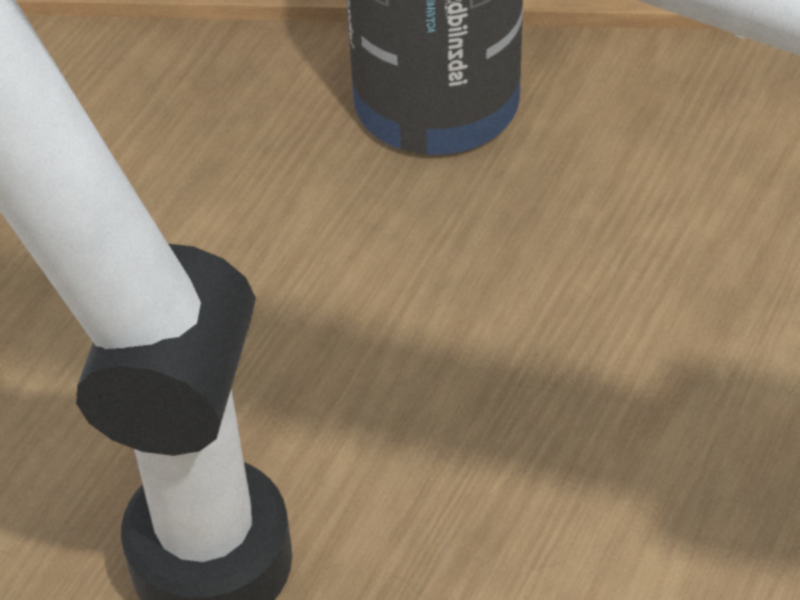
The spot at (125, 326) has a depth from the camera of 61 centimeters.
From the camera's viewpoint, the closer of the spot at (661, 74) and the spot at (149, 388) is the spot at (149, 388).
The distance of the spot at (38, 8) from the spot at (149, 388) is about 43 centimeters.
